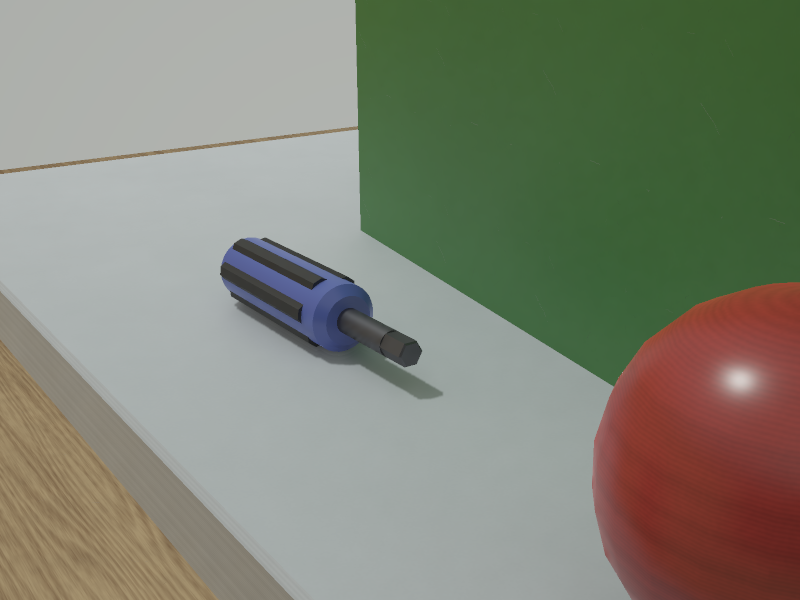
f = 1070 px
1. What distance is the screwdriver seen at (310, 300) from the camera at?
32 cm
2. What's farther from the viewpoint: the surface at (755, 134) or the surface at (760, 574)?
the surface at (755, 134)
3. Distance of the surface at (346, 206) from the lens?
51 cm
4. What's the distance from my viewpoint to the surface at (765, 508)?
15 cm
